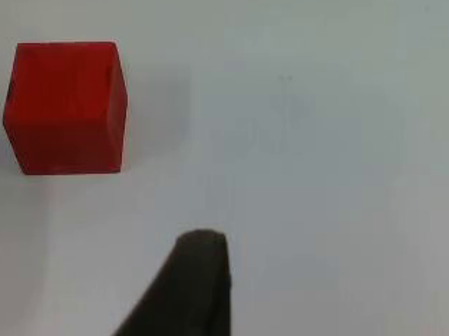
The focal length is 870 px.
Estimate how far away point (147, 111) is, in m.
0.47
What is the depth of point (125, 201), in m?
0.43
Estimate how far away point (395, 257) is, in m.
0.41
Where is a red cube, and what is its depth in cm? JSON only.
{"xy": [66, 106], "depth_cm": 40.5}
